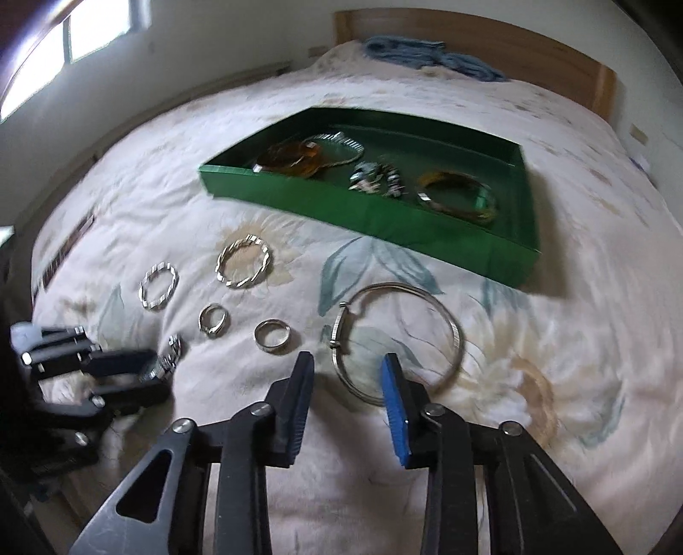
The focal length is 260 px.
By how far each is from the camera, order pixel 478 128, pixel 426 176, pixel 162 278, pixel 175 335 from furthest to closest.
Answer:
pixel 478 128 → pixel 426 176 → pixel 162 278 → pixel 175 335

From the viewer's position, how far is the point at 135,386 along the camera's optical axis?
0.107 m

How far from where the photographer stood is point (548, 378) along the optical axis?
0.108m

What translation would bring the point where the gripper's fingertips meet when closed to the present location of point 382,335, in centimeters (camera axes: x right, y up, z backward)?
(1.7, 1.3, -0.6)

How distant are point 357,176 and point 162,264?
0.604 feet

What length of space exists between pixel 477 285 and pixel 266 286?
0.132m

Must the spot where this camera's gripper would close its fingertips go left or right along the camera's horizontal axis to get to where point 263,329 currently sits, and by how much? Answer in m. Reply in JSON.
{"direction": "left", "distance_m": 0.048}

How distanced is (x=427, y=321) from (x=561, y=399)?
0.305 ft

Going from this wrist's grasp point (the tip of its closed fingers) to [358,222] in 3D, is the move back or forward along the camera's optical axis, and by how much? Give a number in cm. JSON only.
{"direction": "forward", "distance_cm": 4.8}

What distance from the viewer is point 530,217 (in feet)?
0.507

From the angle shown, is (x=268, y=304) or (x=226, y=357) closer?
(x=226, y=357)

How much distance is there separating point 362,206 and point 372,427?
0.131 meters

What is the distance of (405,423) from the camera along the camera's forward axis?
7.2cm

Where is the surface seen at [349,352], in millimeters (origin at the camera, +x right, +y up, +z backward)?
(1, -31, -131)

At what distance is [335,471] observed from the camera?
0.094m

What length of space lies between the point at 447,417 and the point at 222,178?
24.7 centimetres

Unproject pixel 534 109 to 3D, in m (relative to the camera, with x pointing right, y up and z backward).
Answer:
(0.731, 0.710, -0.648)

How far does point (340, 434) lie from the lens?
105 millimetres

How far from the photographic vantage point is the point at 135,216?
0.237m

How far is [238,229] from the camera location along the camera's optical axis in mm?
193

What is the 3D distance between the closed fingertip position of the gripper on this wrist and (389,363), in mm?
26

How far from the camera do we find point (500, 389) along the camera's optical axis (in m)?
0.110

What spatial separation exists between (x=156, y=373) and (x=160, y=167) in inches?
15.74

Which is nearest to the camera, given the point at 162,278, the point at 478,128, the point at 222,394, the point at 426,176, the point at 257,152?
the point at 222,394

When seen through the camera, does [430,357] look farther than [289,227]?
No

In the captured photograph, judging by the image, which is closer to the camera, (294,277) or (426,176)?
(294,277)

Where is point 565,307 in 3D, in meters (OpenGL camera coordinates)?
(0.148, -0.011, -0.133)
